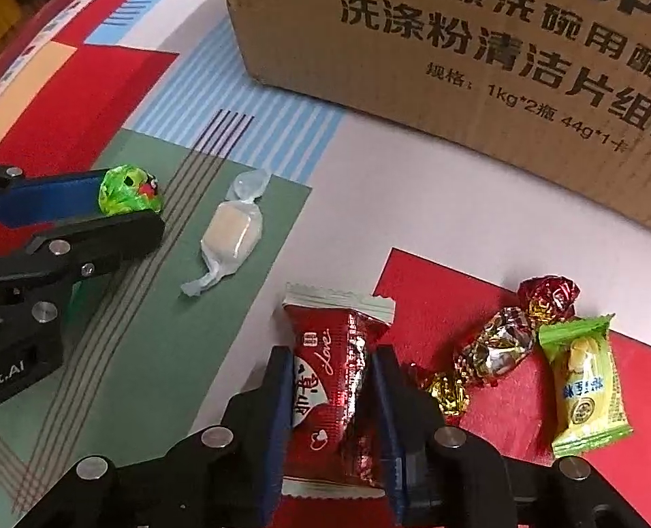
Between pixel (2, 251) and pixel (489, 302), the one more in the foreground is pixel (489, 302).
The camera is separated from pixel (461, 167) by 153 mm.
Of pixel (455, 39) and pixel (120, 514), the one with the larger depth is pixel (455, 39).
